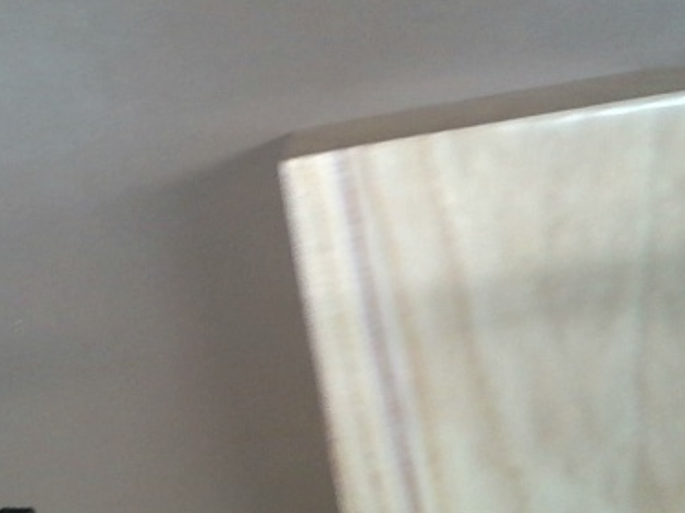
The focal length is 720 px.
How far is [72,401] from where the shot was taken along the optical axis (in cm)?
57.9

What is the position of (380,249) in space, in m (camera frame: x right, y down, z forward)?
(0.017, -0.003, 0.340)

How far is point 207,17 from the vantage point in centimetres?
51.6

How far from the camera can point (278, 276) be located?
56.1cm

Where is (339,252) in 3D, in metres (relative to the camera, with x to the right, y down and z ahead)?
(-0.002, -0.002, 0.340)

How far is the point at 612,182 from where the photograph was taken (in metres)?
0.338

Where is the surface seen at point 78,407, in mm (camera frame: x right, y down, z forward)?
(-222, 127, 580)

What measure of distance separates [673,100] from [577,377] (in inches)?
5.39

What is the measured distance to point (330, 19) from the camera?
519 mm

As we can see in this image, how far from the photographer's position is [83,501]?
0.600 metres

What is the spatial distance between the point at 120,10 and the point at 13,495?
1.368 feet

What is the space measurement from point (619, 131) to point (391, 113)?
226 mm

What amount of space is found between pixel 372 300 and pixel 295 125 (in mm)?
229

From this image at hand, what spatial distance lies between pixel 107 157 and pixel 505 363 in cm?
33.9

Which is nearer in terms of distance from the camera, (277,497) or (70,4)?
(70,4)

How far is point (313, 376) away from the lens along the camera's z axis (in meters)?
0.580

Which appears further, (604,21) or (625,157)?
(604,21)

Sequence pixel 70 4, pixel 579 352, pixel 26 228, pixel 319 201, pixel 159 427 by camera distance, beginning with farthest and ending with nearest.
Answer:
pixel 159 427 → pixel 26 228 → pixel 70 4 → pixel 579 352 → pixel 319 201

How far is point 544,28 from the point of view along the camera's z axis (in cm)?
52.7

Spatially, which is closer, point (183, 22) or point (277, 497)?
point (183, 22)

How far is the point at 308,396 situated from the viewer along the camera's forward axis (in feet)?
1.917

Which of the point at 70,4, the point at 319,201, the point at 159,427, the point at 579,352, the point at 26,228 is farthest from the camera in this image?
the point at 159,427
